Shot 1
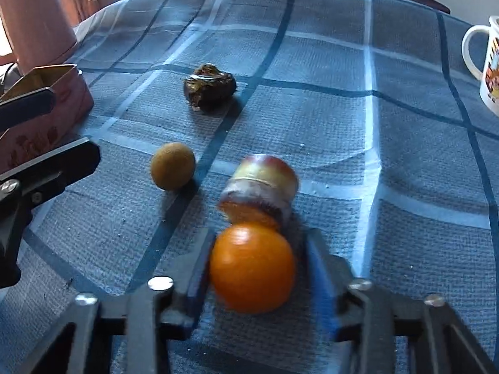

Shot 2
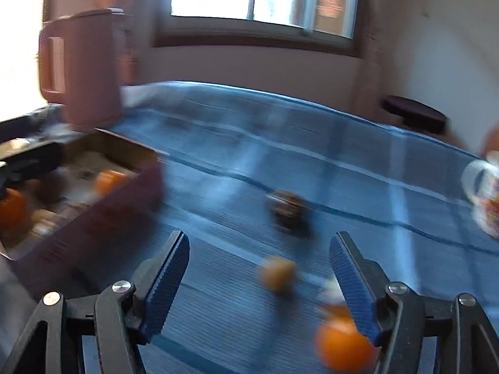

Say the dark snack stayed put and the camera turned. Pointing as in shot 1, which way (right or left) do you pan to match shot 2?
left
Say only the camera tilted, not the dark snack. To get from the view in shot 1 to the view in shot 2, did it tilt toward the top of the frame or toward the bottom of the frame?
toward the top of the frame
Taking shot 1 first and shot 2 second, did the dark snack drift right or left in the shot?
right
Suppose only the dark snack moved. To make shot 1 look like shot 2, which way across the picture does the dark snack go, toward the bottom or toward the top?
toward the bottom
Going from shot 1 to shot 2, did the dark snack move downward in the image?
yes
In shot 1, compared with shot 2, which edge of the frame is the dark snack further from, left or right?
right
